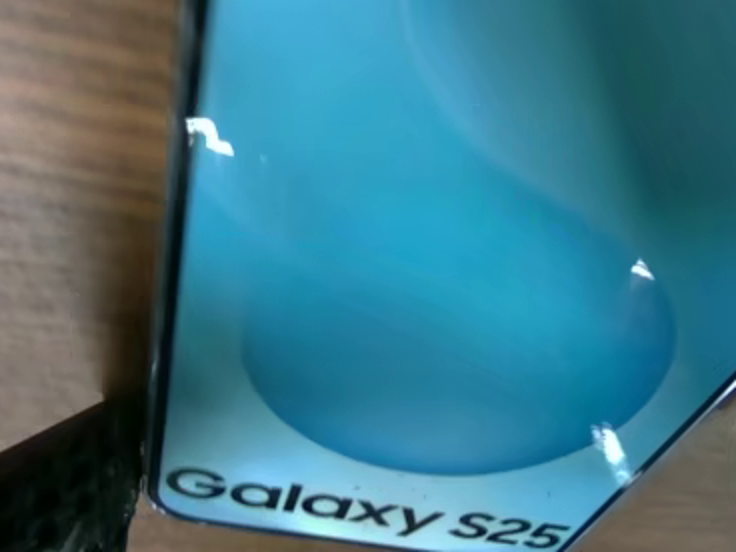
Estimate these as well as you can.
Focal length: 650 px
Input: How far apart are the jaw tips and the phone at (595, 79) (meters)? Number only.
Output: 0.059
